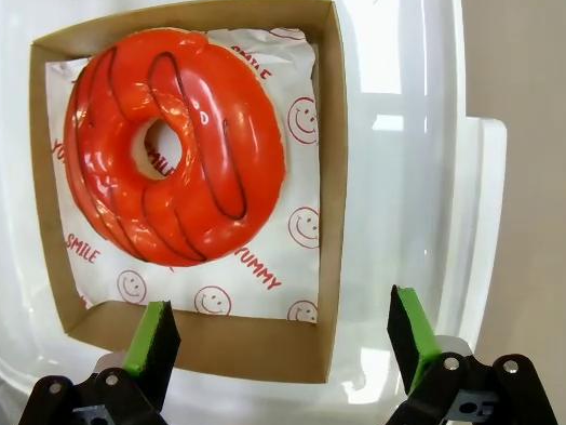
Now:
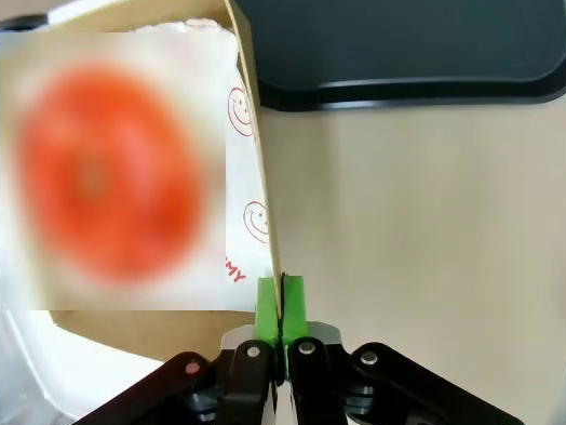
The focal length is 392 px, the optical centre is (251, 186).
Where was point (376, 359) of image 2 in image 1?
on the gripper
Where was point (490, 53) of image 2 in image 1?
out of view
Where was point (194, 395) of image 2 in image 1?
on the gripper
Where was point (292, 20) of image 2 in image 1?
out of view
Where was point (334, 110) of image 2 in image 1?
out of view
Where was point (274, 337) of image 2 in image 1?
on the gripper
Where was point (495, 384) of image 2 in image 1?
out of view
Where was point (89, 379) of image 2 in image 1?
hidden
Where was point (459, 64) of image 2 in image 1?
out of view
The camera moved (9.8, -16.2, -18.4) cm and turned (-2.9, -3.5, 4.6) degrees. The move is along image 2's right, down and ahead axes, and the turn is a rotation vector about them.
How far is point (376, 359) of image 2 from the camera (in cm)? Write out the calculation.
Match in image 1: it moves with the camera, so can't triangulate
Depth by eye ≈ 9.3 cm
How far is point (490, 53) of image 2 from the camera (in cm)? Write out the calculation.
Match in image 1: out of view, so can't triangulate
Depth by eye ≈ 21.0 cm
